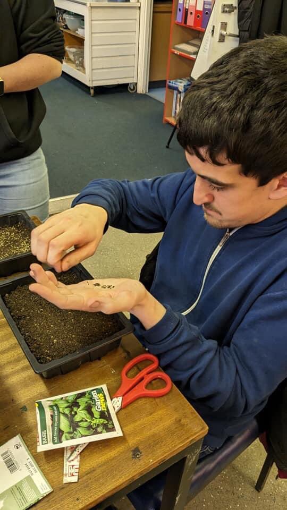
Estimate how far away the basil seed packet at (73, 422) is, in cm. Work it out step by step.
Edge pixels: (37, 428), (115, 411)
True span parallel to the image plane: about 11.9 cm
Span in pixels = sqrt((115 - 37)^2 + (428 - 411)^2) = 80 px
Focal length: about 410 px
Distance = focal length * true span / span in pixels = 410 * 11.9 / 80 = 61.0 cm
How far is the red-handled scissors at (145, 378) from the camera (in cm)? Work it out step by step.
Edge pixels: (111, 402), (171, 381)
True span parallel to the image plane: about 10.4 cm
Span in pixels = sqrt((171 - 111)^2 + (402 - 381)^2) = 64 px
Distance = focal length * true span / span in pixels = 410 * 10.4 / 64 = 66.6 cm
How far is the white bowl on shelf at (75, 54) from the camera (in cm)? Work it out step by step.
Edge pixels: (65, 54), (83, 54)
True span parallel to the image plane: about 19.2 cm
Span in pixels = 83 - 65 = 18 px
Distance = focal length * true span / span in pixels = 410 * 19.2 / 18 = 437.3 cm
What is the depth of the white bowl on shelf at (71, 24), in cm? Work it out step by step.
Edge pixels: (72, 14), (72, 31)
True span parallel to the image plane: about 17.4 cm
Span in pixels = 31 - 14 = 17 px
Distance = focal length * true span / span in pixels = 410 * 17.4 / 17 = 419.6 cm
